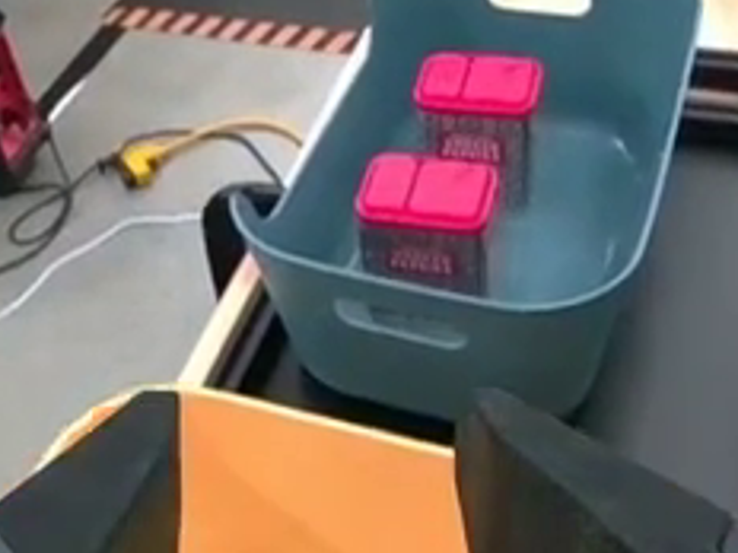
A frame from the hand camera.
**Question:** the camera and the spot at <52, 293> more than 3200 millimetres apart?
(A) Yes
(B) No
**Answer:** (B)

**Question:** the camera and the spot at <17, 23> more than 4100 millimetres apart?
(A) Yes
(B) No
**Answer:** (B)

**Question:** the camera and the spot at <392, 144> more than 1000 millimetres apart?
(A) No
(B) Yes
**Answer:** (A)

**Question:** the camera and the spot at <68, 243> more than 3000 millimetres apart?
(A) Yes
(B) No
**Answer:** (B)

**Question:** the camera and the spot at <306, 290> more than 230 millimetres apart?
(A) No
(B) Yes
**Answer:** (B)

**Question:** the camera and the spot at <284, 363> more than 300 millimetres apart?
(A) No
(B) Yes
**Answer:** (B)

